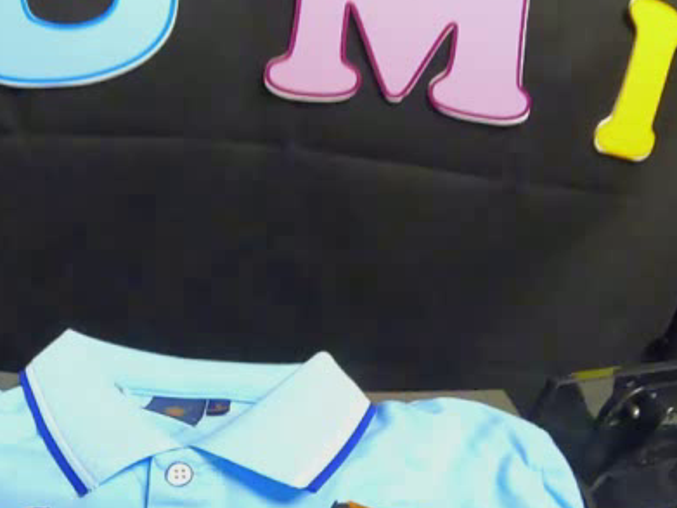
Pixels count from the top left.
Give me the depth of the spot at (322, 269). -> 30.0in, roughly.
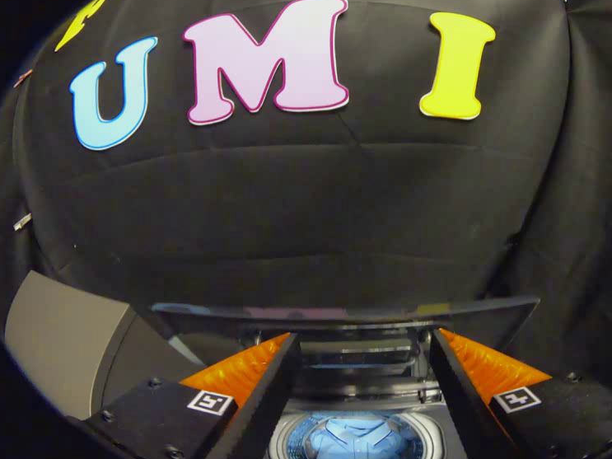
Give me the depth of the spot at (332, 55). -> 17.1in, roughly.
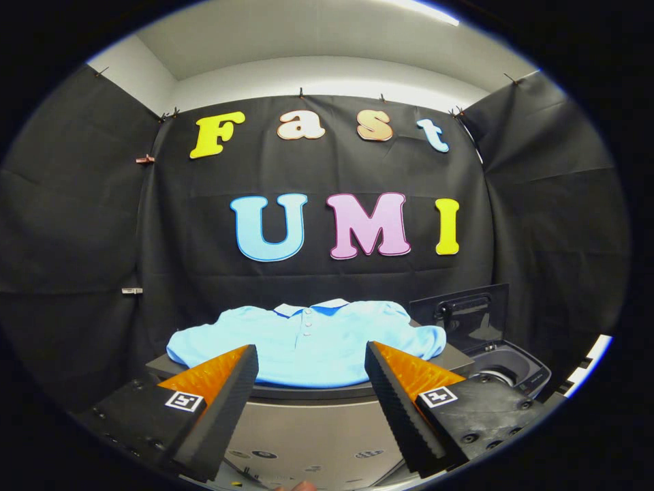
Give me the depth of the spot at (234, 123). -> 37.0in, roughly.
